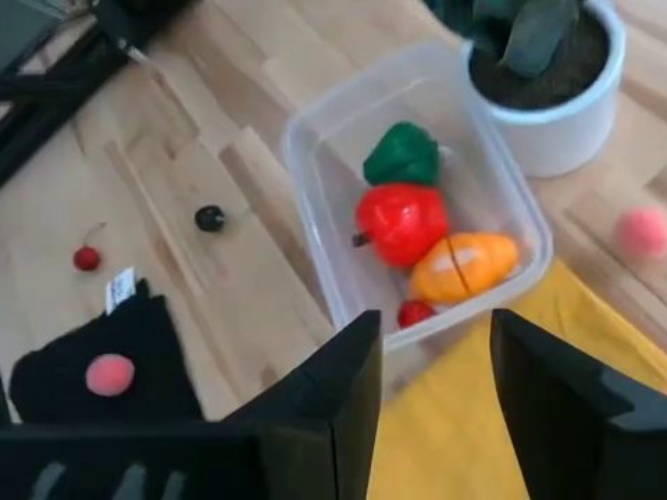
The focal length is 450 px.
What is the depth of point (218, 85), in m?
0.463
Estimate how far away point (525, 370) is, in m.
0.082
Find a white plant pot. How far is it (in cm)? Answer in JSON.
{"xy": [556, 84], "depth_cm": 25.6}
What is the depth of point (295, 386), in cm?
6.8
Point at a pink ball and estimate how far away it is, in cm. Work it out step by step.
Pixel: (644, 231)
Edge pixels: (643, 207), (643, 257)
Size in pixels = 257 − 207 = 50 px
Physical size ≈ 3.0 cm
Depth = focal length × physical size / size in pixels = 450 × 3.0 / 50 = 27.0 cm
